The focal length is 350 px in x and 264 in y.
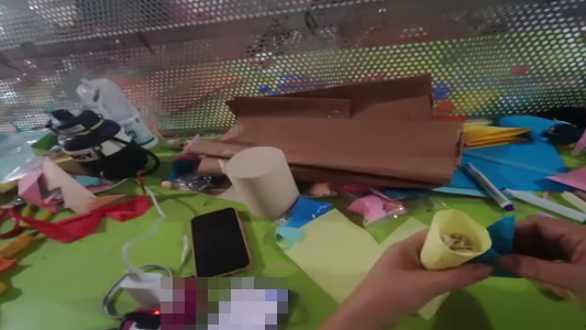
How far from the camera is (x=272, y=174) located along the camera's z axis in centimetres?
46.2

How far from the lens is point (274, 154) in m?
0.476

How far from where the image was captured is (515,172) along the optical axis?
1.648ft

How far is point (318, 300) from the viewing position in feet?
1.240

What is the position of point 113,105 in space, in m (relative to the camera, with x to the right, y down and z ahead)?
(-0.351, -0.153, 0.717)

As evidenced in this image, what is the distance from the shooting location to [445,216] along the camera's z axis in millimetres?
281

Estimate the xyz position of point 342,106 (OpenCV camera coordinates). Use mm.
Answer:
(91, -141, 640)

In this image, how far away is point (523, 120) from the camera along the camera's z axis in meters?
0.585

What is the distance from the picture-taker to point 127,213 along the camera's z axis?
1.967 feet

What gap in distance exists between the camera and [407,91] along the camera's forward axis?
60.3cm

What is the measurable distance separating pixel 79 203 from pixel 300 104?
0.450 metres

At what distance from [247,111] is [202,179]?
0.659ft

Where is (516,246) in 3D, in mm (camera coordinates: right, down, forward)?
(185, 89, 275)

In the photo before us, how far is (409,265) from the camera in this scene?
0.957 ft
